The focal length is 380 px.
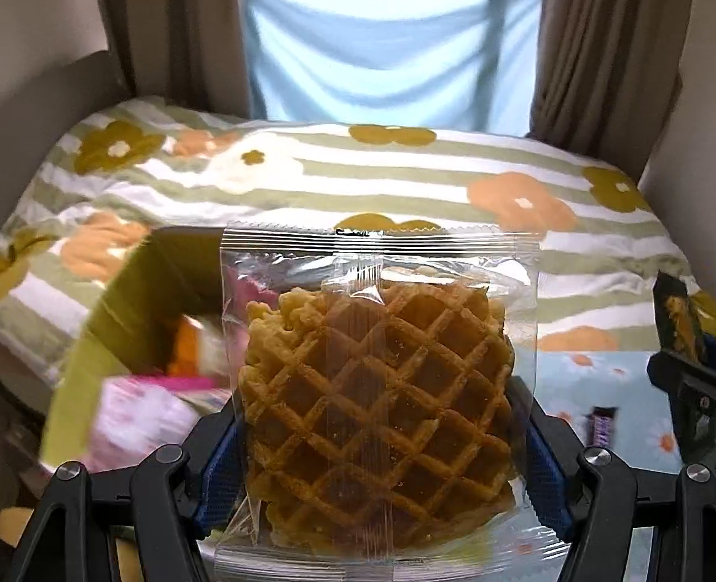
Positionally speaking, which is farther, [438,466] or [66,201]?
[66,201]

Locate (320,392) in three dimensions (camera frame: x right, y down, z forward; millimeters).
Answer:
(-9, 24, 88)

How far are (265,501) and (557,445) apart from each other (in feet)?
0.24

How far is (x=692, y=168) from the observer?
2.763ft

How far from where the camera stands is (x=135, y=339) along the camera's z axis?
318mm

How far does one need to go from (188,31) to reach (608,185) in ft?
5.22

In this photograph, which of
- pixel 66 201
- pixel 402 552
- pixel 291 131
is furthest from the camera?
pixel 291 131

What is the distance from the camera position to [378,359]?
0.09 meters

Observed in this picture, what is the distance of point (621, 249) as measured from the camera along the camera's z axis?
81.0 cm

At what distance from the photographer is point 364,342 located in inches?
3.58

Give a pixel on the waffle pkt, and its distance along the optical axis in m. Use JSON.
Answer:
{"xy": [379, 421], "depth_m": 0.085}

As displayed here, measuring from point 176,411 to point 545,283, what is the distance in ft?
2.45

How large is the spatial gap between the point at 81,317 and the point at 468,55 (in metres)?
1.42

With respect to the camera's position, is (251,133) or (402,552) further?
(251,133)

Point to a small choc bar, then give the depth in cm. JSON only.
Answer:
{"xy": [599, 428], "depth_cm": 32.4}

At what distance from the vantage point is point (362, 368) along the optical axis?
8.9cm

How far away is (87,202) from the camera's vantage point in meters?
0.83

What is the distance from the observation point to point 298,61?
1203 mm

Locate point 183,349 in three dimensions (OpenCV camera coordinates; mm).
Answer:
(-162, 54, 320)
